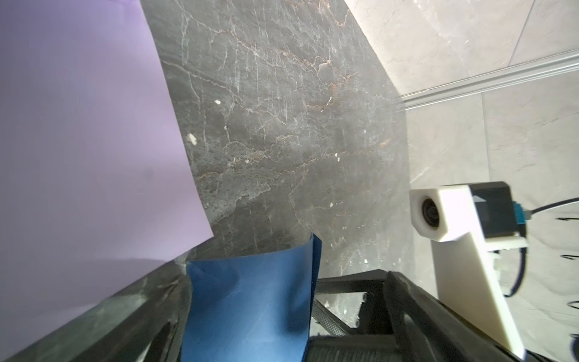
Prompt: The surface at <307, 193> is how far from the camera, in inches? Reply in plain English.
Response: The depth of the surface at <307, 193> is 7.1 inches.

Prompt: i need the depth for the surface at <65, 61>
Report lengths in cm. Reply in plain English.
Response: The surface at <65, 61> lies at roughly 7.1 centimetres from the camera.

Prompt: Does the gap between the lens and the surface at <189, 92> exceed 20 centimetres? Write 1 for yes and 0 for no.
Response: 0

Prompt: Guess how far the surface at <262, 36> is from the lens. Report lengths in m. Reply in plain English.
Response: The surface at <262, 36> sits 0.149 metres from the camera.

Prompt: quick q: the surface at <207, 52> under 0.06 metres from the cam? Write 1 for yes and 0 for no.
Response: 0

